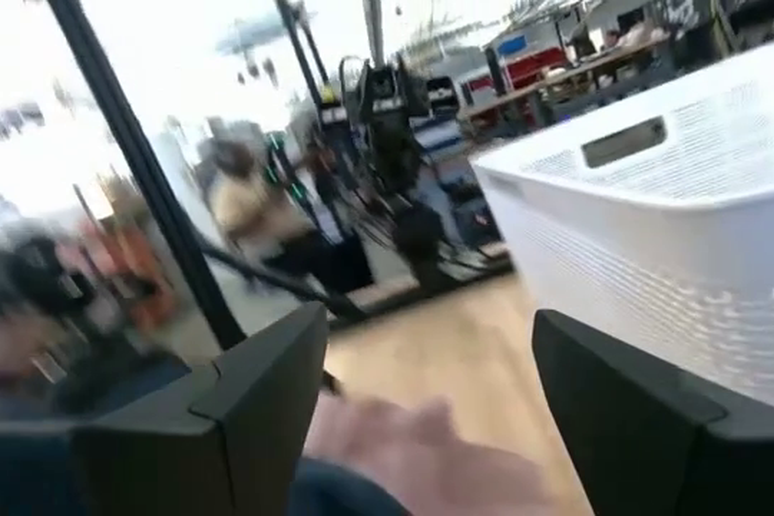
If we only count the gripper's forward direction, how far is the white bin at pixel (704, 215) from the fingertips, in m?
0.014 m forward.
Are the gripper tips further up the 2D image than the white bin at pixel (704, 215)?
No.
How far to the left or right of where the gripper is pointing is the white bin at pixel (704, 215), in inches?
Around 2.6 in to the right.
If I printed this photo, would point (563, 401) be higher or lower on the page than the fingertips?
In the photo, point (563, 401) appears lower than the fingertips.
